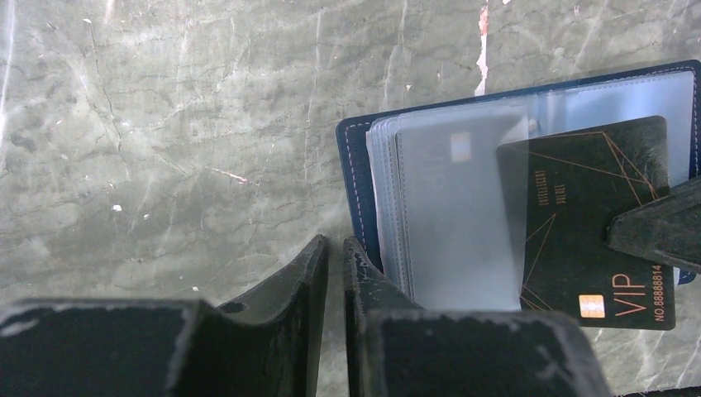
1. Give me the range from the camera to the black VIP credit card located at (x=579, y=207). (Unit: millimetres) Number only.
139
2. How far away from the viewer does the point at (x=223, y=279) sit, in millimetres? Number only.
151
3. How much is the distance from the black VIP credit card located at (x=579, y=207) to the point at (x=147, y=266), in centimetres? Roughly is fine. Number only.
18
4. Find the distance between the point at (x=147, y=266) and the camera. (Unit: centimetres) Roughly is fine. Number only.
15
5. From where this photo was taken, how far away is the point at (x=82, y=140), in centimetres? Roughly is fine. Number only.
13
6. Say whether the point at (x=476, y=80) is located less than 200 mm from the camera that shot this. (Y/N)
Y.
